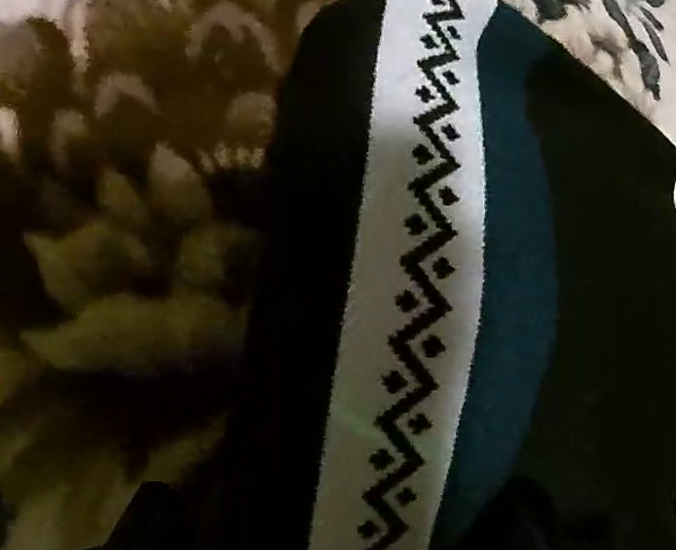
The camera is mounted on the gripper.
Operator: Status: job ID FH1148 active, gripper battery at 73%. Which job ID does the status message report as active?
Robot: The active job ID is FH1148.
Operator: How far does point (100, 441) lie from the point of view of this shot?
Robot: Around 12.0 centimeters
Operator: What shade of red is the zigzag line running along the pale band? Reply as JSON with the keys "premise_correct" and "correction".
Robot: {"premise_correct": false, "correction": "The zigzag line is black, not red."}
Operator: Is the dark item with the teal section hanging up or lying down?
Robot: Lying down
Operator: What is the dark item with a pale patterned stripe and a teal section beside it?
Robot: A garment
